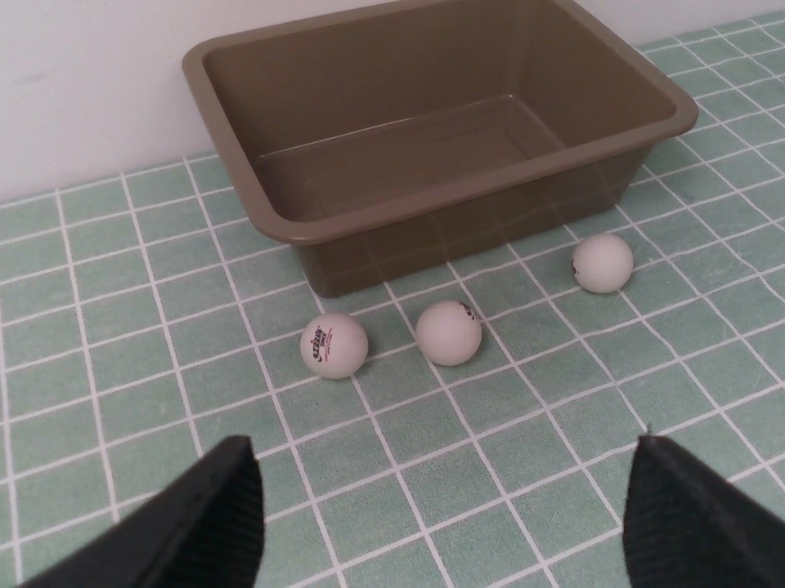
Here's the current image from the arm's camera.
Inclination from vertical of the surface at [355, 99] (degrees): 6°
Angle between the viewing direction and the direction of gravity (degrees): 44°
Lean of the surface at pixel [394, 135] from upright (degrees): 87°
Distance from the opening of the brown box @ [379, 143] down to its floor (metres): 0.089 m
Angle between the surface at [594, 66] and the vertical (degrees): 10°
